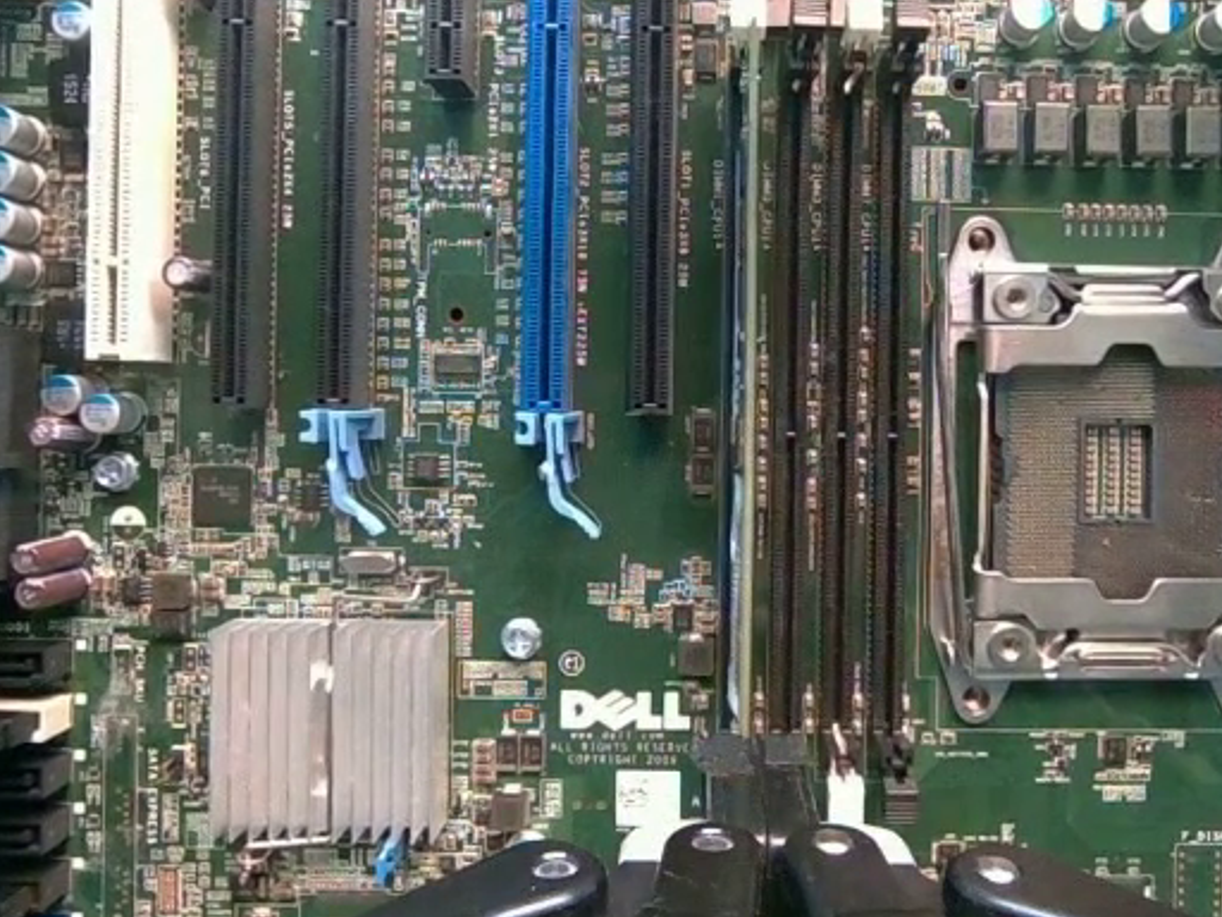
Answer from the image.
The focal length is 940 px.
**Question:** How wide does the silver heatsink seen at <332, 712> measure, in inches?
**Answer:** 1.8 inches

